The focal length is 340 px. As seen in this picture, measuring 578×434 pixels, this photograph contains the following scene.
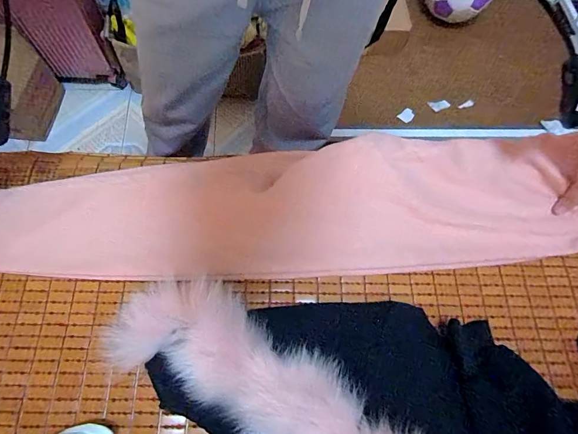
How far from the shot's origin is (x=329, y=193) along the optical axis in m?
0.494

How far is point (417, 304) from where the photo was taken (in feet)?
1.531

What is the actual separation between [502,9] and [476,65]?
0.161 metres

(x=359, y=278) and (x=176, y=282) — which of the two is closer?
(x=176, y=282)

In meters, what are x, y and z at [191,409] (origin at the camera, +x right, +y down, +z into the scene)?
(-0.111, 0.217, 0.374)

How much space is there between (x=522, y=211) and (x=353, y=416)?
0.376m

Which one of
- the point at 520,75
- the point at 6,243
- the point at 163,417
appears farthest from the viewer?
the point at 520,75

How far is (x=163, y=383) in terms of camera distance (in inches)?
14.44

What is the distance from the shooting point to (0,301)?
410mm

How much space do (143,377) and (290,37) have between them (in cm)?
48.7

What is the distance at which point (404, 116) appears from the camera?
3.370 feet

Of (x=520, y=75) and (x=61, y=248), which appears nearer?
(x=61, y=248)

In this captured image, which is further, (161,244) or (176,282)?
(161,244)

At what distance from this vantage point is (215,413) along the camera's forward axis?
37.2 centimetres

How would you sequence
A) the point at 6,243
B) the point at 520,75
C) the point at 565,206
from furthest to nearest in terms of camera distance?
1. the point at 520,75
2. the point at 565,206
3. the point at 6,243

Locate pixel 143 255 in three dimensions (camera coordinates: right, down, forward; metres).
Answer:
(-0.199, 0.052, 0.446)

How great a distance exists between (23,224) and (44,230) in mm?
29

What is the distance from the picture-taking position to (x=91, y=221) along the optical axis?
0.461 m

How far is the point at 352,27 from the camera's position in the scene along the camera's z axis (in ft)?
1.617

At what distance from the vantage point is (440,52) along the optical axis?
1108 millimetres

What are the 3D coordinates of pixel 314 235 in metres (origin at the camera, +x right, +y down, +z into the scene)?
(0.035, 0.026, 0.478)

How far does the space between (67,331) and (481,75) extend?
125.2 cm

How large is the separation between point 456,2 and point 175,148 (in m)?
0.979
